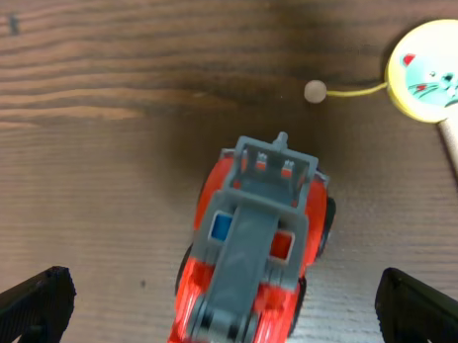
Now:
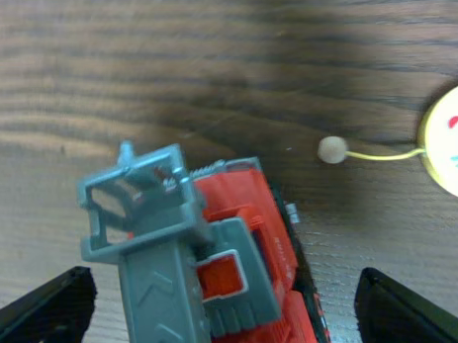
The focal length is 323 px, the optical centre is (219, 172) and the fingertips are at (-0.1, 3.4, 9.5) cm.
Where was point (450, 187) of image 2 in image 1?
[409, 111]
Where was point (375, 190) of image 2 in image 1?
[351, 121]
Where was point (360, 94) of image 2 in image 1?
[334, 46]
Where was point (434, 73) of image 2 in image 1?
[392, 23]
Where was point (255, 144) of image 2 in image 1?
[255, 96]
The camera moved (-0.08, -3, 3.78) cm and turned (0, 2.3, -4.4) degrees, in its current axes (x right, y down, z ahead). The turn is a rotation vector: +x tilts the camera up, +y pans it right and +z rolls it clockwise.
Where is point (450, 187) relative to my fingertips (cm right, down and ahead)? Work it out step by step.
Match in image 1: (409, 111)
Lens distortion: small
Without the rotation = (409, 111) rotated by (0, -2.3, 4.4) degrees = (396, 126)
Parallax in y = 126 - 187 = -61 px
Pixels from centre = 126 - 172 = -46 px
Depth = (focal length * move down - pixels from centre * move ahead) / parallax = (323 * (-3) - (-46) * 3.78) / (-61) = (-969 - (-173.88)) / (-61) = -795.12 / (-61) = 13.0 cm
Right of the camera = (x - centre x) * depth / focal length = (450 - 219) * 13.0 / 323 = 9.3 cm
Down from the camera = (y - centre y) * depth / focal length = (187 - 172) * 13.0 / 323 = 0.6 cm
From the fingertips = (right, down, depth) - fingertips = (9.3, 0.6, 13.0) - (-0.1, 3.4, 9.5) = (9.4, -2.8, 3.5) cm
Is that point where the fingertips would close? no
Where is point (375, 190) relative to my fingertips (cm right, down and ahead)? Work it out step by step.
Match in image 1: (351, 121)
Lens distortion: small
Without the rotation = (351, 121) rotated by (0, -2.3, 4.4) degrees = (340, 131)
Parallax in y = 131 - 190 = -59 px
Pixels from centre = 131 - 172 = -41 px
Depth = (focal length * move down - pixels from centre * move ahead) / parallax = (323 * (-3) - (-41) * 3.78) / (-59) = (-969 - (-154.98)) / (-59) = -814.02 / (-59) = 13.8 cm
Right of the camera = (x - centre x) * depth / focal length = (375 - 219) * 13.8 / 323 = 6.7 cm
Down from the camera = (y - centre y) * depth / focal length = (190 - 172) * 13.8 / 323 = 0.8 cm
From the fingertips = (right, down, depth) - fingertips = (6.7, 0.8, 13.8) - (-0.1, 3.4, 9.5) = (6.8, -2.6, 4.3) cm
Is that point where the fingertips would close? no
